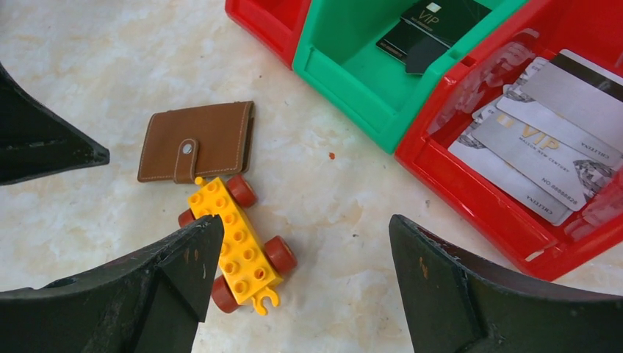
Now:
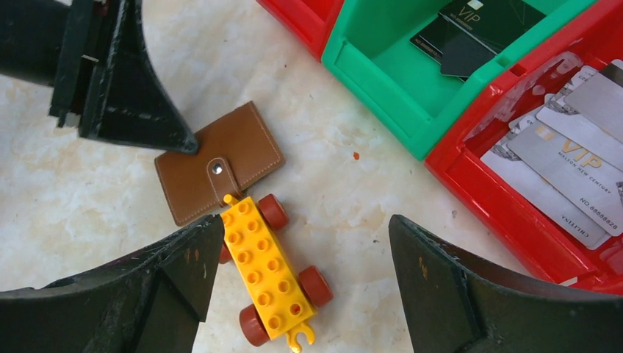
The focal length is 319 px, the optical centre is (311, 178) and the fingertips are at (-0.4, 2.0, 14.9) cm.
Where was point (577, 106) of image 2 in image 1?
[532, 94]
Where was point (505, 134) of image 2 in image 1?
[469, 125]
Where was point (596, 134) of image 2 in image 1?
[551, 118]
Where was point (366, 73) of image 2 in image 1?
[335, 76]
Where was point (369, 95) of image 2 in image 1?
[338, 97]
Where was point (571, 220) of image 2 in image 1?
[535, 200]
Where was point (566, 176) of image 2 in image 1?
[528, 158]
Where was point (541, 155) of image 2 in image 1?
[503, 141]
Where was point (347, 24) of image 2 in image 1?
[313, 31]
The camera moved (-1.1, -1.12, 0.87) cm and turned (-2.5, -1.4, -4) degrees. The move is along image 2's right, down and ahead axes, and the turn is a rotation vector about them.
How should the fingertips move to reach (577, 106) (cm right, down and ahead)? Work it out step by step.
In image 1: (532, 94)
Lens distortion: small
With the camera's turn undone = (532, 94) rotated by (2.5, 1.4, 4) degrees = (552, 94)
Parallax in x = 552 - 577 = -25 px
Pixels from centre = 552 - 311 = 241 px
Depth = (focal length * move right - pixels from centre * move ahead) / parallax = (319 * (-1.1) - 241 * 0.87) / (-25) = (-350.9 - 209.67) / (-25) = -560.57 / (-25) = 22.4 cm
Right of the camera ≈ 19.0 cm
Down from the camera ≈ -5.2 cm
From the fingertips = (right, down, depth) - fingertips = (19.0, -5.2, 22.4) - (-0.4, 2.0, 14.9) = (19.4, -7.2, 7.5) cm
Between the fingers? no
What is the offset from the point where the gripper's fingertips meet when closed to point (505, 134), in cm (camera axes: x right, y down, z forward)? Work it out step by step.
In image 1: (469, 125)
Lens distortion: small
With the camera's turn undone = (469, 125) rotated by (2.5, 1.4, 4) degrees = (484, 122)
Parallax in x = 484 - 505 = -21 px
Pixels from centre = 484 - 311 = 173 px
Depth = (focal length * move right - pixels from centre * move ahead) / parallax = (319 * (-1.1) - 173 * 0.87) / (-21) = (-350.9 - 150.51) / (-21) = -501.41 / (-21) = 23.9 cm
Right of the camera ≈ 14.7 cm
Down from the camera ≈ -3.3 cm
From the fingertips = (right, down, depth) - fingertips = (14.7, -3.3, 23.9) - (-0.4, 2.0, 14.9) = (15.1, -5.3, 9.0) cm
Between the fingers? no
